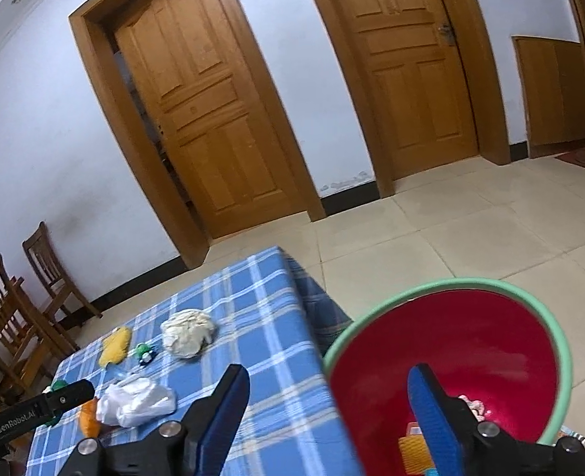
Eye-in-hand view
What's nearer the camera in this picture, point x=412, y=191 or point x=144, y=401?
Point x=144, y=401.
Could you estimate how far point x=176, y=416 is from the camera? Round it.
27 cm.
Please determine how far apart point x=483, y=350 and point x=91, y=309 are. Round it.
257 cm.
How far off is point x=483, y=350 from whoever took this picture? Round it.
31 cm.
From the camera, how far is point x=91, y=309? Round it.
203 cm.
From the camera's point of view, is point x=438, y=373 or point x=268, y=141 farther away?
Point x=268, y=141.
